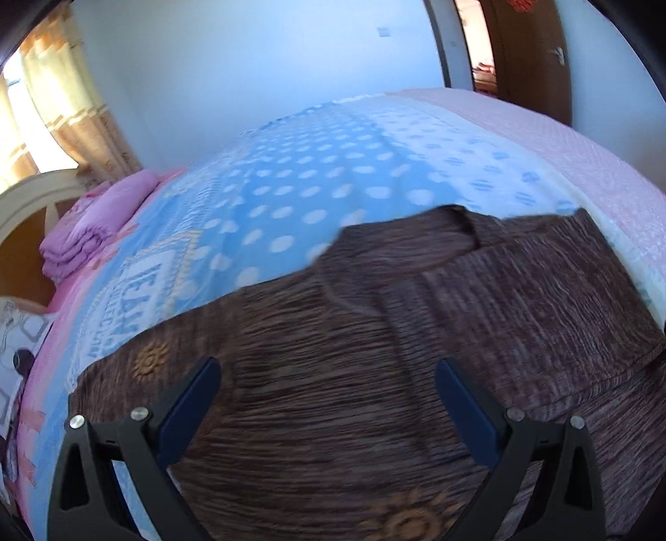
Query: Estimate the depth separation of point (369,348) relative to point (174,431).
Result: It's 113 mm farther away.
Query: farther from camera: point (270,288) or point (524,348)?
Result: The more distant is point (270,288).
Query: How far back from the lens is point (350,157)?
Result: The camera is 426 mm from point (350,157).
